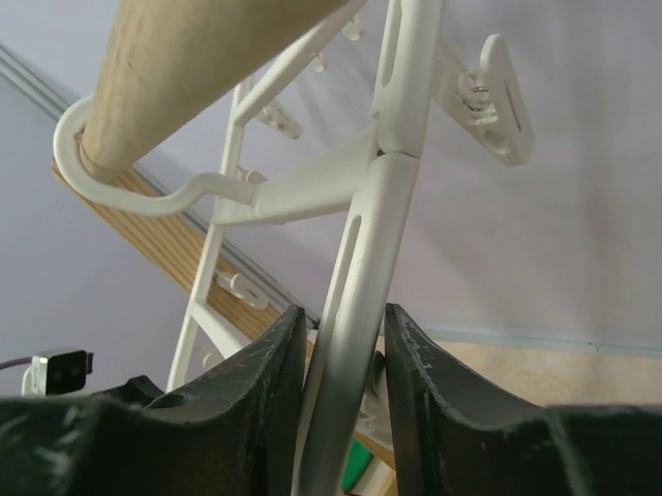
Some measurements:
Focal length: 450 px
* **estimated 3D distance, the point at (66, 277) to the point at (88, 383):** 20 cm
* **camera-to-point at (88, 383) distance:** 84 cm
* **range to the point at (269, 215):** 24 cm
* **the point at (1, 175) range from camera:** 79 cm
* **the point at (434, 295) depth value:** 72 cm
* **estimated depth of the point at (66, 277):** 83 cm
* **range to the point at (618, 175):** 38 cm
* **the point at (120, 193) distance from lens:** 26 cm
